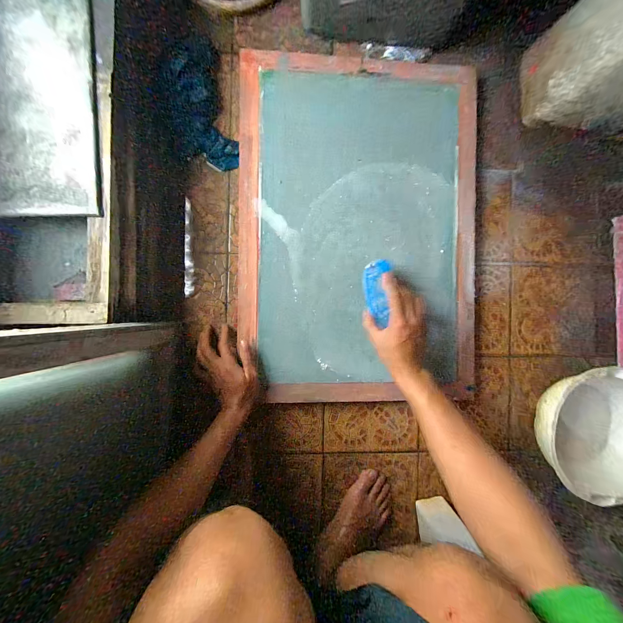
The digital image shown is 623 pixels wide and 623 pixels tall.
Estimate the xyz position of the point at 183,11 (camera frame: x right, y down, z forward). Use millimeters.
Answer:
(-230, -538, 499)

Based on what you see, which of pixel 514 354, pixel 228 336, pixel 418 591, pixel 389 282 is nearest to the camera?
pixel 418 591

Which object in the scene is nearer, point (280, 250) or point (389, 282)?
point (389, 282)

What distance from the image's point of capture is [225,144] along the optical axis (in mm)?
534

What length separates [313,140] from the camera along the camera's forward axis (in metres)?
0.544

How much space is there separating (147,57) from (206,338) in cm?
48.2

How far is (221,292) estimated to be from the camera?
1.780 ft

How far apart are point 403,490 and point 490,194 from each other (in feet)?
2.130

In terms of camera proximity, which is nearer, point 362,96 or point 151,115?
point 151,115

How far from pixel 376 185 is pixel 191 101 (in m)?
0.378

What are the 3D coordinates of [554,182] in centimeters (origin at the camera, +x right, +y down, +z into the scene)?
(52.2, -27.6, 59.7)

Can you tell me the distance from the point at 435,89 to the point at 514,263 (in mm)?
390

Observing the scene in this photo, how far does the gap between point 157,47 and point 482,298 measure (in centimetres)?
76.3

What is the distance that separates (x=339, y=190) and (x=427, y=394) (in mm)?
399

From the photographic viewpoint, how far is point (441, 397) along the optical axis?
1.308ft

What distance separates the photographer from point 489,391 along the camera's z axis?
1.899 feet

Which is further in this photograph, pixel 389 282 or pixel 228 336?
pixel 228 336

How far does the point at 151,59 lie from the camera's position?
46.5cm

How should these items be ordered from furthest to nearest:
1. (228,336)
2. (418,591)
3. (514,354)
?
(514,354), (228,336), (418,591)

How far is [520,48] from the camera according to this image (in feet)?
1.853

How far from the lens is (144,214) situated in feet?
1.553

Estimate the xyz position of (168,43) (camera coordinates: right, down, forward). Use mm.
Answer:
(-250, -469, 485)

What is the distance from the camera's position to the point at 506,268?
588mm
